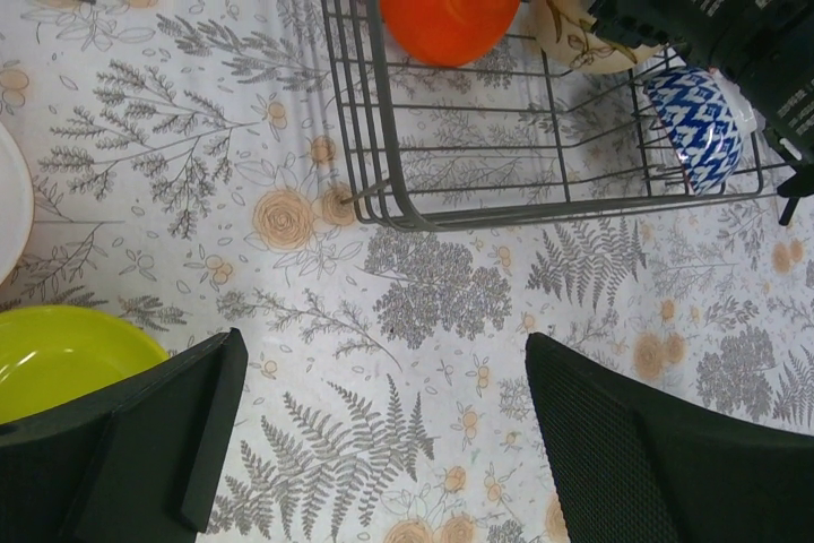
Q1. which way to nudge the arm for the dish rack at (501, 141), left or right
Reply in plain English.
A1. right

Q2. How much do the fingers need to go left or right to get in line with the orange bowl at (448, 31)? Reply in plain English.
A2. Roughly 4.0 centimetres to the right.

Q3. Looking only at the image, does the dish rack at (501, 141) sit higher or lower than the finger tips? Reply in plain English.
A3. The dish rack at (501, 141) is higher in the image.

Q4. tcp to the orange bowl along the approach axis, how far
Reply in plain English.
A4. I'd say 24.3 centimetres.

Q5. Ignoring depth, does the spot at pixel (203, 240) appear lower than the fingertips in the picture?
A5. No.

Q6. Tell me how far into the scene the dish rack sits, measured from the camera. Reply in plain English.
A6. Its depth is about 39.9 centimetres.

